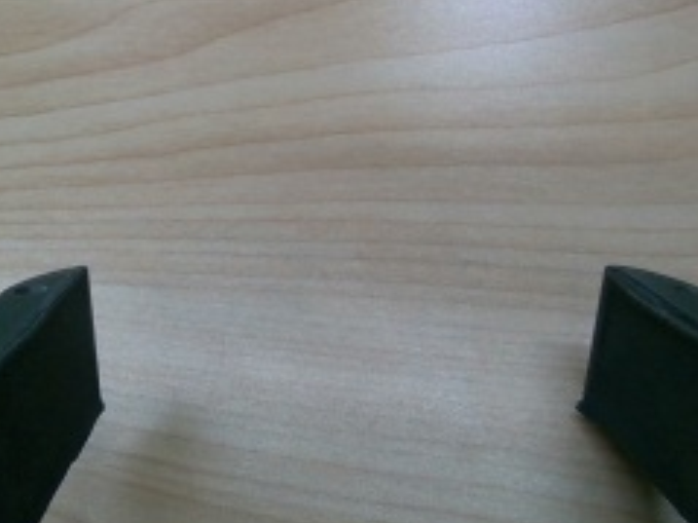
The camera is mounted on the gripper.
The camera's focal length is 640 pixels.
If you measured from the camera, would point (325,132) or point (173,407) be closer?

point (173,407)

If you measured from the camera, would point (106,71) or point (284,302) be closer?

point (284,302)

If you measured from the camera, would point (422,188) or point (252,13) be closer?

point (422,188)

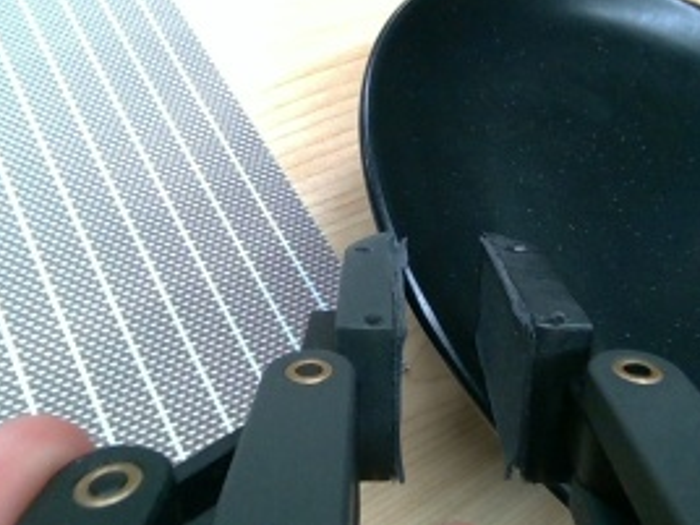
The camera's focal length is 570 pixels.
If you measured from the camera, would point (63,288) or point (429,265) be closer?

point (429,265)

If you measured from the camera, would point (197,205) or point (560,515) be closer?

point (560,515)

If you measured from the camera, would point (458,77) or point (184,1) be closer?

point (458,77)

